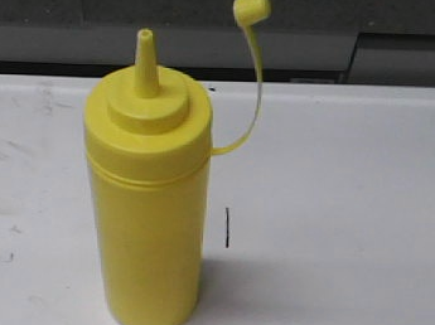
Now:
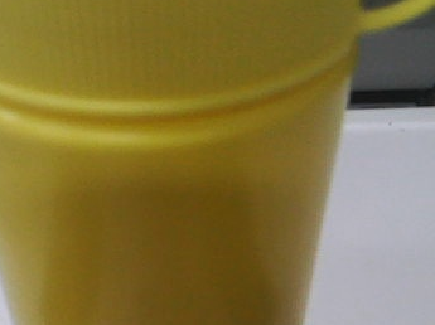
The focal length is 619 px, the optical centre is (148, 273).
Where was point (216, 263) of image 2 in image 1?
[162, 216]
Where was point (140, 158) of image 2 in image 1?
[141, 191]
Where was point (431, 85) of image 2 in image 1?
[345, 68]
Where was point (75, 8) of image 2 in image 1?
[127, 160]
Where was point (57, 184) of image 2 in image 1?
[118, 194]
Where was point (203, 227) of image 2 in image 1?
[158, 207]
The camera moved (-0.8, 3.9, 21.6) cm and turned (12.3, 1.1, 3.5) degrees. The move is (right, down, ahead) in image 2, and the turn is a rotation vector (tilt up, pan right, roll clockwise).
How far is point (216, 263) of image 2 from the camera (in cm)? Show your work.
In image 1: (162, 216)
Lens distortion: small
Corrected for the turn = (162, 216) rotated by (-12.3, -1.1, -3.5) degrees = (151, 349)
Shift in y = 349 − 263 = 86 px
Pixels from centre = 349 − 273 = 76 px
Depth = (focal length × move down − pixels from centre × move ahead) / shift = (619 × 3.9 − 76 × 21.6) / 86 = (2414.1 − 1641.6) / 86 = 772.5 / 86 = 9.0 cm
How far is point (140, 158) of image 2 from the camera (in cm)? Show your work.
In image 1: (141, 191)
Lens distortion: small
Corrected for the turn = (141, 191) rotated by (-12.3, -1.1, -3.5) degrees = (128, 325)
Shift in y = 325 − 158 = 167 px
Pixels from centre = 325 − 273 = 52 px
Depth = (focal length × move down − pixels from centre × move ahead) / shift = (619 × 3.9 − 52 × 21.6) / 167 = (2414.1 − 1123.2) / 167 = 1290.9 / 167 = 7.7 cm
